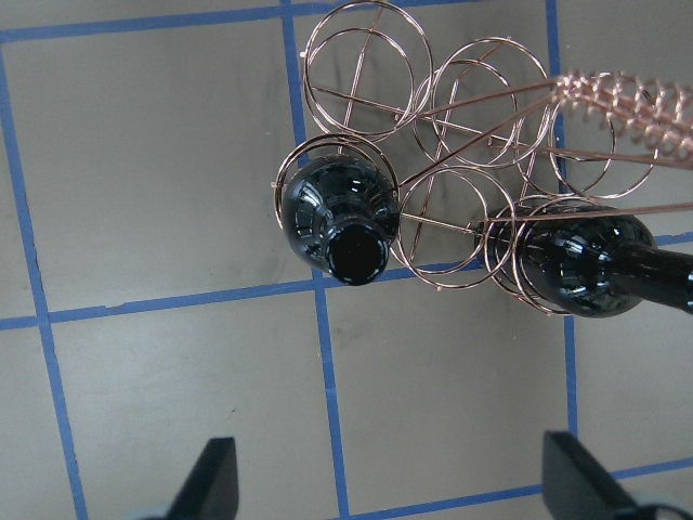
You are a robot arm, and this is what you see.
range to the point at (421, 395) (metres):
0.483
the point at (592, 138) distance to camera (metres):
0.467
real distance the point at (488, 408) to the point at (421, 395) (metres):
0.069
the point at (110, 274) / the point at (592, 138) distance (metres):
0.456
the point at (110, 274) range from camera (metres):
0.441
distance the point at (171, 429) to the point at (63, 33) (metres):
0.357
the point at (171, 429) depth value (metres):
0.464
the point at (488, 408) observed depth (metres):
0.491
